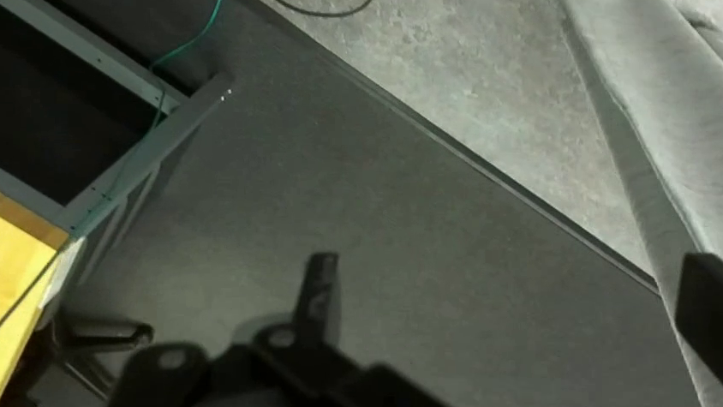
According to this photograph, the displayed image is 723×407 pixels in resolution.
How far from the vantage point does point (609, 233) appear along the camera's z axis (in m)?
1.746

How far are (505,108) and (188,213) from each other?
1.021m

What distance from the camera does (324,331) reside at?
12.6 cm

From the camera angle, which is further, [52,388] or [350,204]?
[52,388]

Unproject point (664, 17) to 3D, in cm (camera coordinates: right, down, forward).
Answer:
(56.3, -34.6, 114.2)

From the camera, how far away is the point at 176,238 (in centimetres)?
203.7

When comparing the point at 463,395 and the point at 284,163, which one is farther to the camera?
the point at 463,395

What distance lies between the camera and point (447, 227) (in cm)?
182.5

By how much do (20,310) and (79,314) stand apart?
4.134 ft

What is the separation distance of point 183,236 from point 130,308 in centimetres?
41.1

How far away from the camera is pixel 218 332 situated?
87.23 inches

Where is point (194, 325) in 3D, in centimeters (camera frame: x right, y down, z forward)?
(-58.1, 42.3, 221.7)

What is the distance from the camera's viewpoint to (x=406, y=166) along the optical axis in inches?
69.04

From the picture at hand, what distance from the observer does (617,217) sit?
1.711 m

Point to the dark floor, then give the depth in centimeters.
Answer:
(367, 227), 187.8 centimeters

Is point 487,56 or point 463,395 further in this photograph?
point 463,395

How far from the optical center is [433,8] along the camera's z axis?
153.9 cm

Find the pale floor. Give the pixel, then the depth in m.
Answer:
(469, 55), 1.572 m

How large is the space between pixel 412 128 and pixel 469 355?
81.2cm
